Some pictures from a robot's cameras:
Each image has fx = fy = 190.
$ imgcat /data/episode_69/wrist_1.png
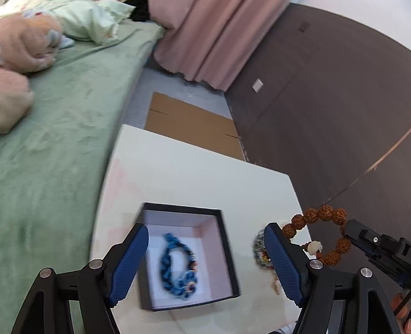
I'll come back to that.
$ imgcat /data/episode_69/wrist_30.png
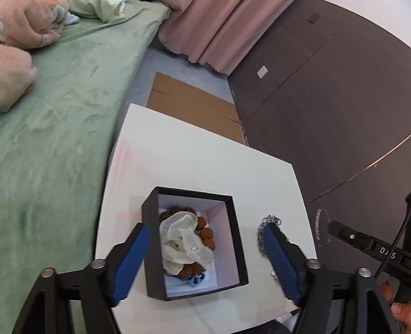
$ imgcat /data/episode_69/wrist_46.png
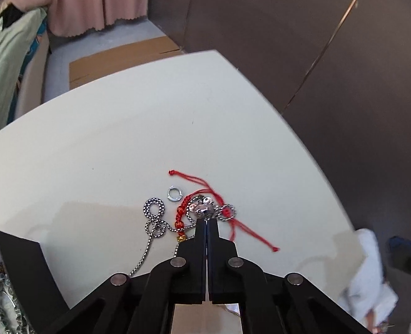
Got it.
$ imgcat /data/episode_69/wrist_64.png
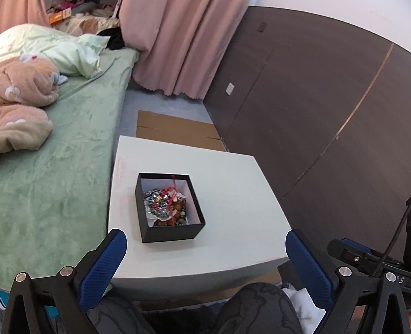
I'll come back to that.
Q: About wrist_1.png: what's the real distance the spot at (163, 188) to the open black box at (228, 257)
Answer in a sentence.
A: A string stretched from the spot at (163, 188) to the open black box at (228, 257) would measure 5.6 inches.
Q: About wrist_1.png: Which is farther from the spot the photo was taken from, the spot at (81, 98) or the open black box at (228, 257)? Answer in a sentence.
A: Of the two, the spot at (81, 98) and the open black box at (228, 257), the farther is the spot at (81, 98).
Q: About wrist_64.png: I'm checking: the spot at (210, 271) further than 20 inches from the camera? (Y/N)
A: N
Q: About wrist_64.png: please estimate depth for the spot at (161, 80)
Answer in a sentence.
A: In camera coordinates, the spot at (161, 80) has a depth of 64.1 inches.
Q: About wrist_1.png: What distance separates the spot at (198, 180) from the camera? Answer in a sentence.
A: The z-distance from the camera to the spot at (198, 180) is 13.1 inches.
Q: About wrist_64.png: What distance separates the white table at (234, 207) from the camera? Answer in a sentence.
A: The white table at (234, 207) has a depth from the camera of 17.6 inches.
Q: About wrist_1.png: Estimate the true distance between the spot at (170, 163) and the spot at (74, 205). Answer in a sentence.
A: The estimated distance from the spot at (74, 205) to the spot at (170, 163) is 6.9 inches.
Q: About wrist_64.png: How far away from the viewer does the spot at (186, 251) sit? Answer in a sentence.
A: The spot at (186, 251) lies at roughly 12.5 inches from the camera.
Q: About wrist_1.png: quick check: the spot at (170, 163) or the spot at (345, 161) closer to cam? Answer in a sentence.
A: Of the spot at (170, 163) and the spot at (345, 161), the camera is closer to the spot at (170, 163).
